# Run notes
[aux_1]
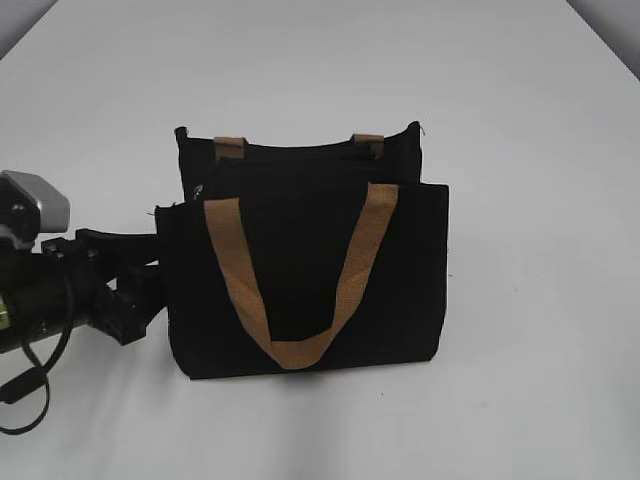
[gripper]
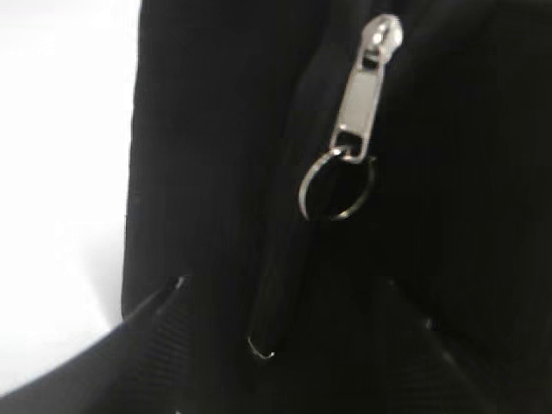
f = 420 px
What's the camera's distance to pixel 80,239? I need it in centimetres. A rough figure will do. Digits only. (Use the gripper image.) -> 22
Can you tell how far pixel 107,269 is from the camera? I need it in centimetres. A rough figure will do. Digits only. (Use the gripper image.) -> 21
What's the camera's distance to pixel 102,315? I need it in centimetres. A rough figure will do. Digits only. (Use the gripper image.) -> 19
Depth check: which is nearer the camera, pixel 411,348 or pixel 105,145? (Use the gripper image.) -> pixel 411,348
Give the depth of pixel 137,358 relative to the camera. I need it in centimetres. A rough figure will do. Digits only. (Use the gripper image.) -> 8
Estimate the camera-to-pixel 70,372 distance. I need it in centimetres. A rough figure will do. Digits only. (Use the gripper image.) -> 7
